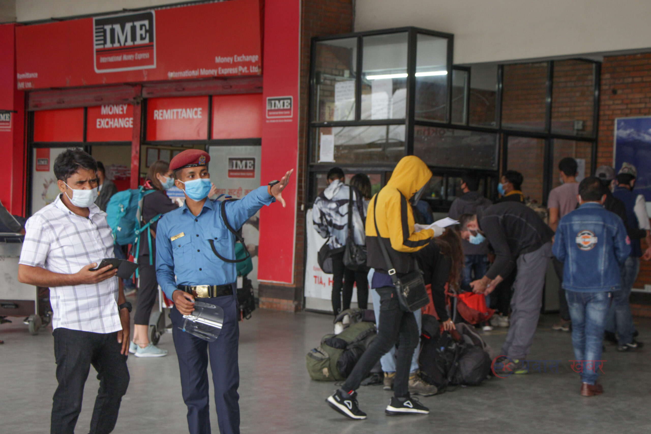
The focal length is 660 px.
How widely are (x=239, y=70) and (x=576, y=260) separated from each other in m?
5.83

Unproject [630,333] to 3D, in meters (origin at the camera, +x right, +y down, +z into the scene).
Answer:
(3.19, 1.22, 6.91)

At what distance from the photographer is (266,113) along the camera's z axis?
30.1ft

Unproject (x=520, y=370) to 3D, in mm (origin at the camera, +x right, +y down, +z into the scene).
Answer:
(1758, 1388, 5969)

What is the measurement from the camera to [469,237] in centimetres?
719

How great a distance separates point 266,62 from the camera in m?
9.15

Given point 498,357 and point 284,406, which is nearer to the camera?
point 284,406

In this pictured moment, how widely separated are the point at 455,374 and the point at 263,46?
18.3ft

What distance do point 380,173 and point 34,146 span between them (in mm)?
7488

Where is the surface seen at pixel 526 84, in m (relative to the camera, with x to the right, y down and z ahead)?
(2.91, -1.93, 9.60)

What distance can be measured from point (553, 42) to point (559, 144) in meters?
2.30

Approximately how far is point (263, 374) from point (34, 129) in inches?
351

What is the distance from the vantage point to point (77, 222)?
329cm

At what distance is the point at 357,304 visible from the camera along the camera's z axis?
7832mm

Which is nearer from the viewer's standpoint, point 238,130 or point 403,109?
point 403,109

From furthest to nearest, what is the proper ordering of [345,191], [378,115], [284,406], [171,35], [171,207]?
[171,35] > [378,115] > [345,191] > [171,207] > [284,406]

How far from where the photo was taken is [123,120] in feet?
36.9

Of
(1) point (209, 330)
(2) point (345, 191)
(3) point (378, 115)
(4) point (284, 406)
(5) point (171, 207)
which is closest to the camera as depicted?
(1) point (209, 330)

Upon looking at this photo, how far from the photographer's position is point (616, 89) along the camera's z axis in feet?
31.5

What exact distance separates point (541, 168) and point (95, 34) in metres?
7.52

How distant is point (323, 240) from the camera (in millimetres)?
8719

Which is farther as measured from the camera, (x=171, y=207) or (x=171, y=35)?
(x=171, y=35)

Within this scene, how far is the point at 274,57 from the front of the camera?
29.8ft
